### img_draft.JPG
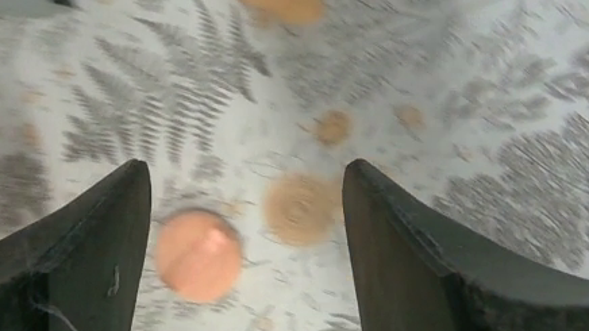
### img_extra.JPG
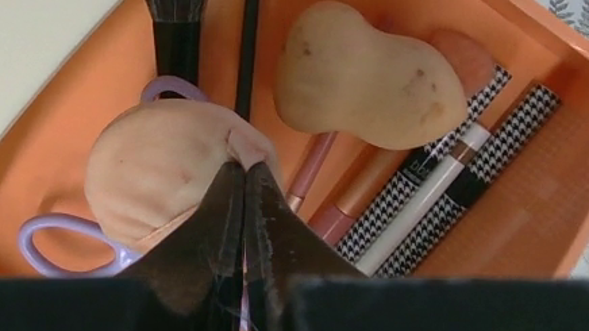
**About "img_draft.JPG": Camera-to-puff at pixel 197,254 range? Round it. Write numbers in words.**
Thirty-seven centimetres.

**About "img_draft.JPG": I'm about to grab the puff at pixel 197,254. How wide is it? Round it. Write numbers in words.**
Six centimetres.

